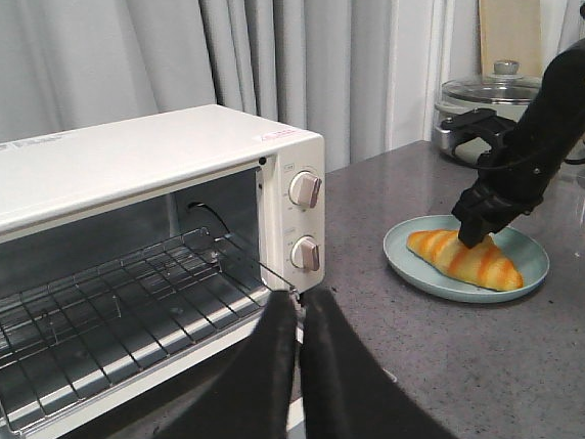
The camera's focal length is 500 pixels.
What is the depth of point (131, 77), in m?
0.657
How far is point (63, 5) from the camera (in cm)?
60.5
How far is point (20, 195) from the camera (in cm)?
37.3
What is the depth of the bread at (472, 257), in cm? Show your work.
Actual size ≈ 14.3 cm
Edges: (408, 238), (518, 271)
Apparent size = sqrt((518 - 408)^2 + (271 - 238)^2) = 115 px
Distance = focal length * actual size / apparent size = 500 * 14.3 / 115 = 62.2 cm
